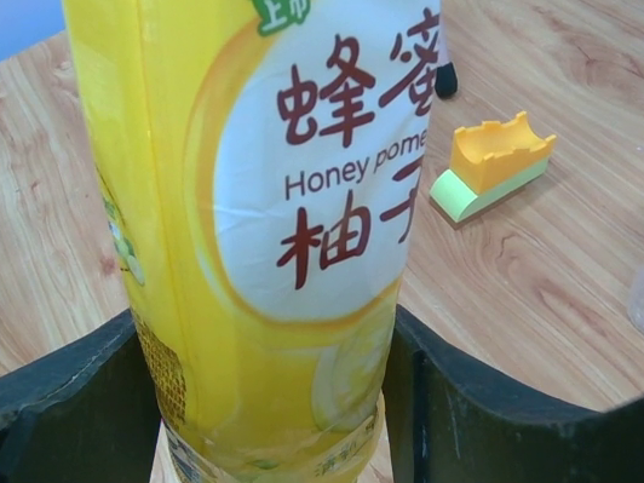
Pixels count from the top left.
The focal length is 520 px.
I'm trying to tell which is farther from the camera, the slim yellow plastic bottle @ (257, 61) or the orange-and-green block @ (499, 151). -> The orange-and-green block.
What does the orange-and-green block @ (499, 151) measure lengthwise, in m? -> Roughly 0.082 m.
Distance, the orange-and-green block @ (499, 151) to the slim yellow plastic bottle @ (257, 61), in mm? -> Roughly 310 mm.
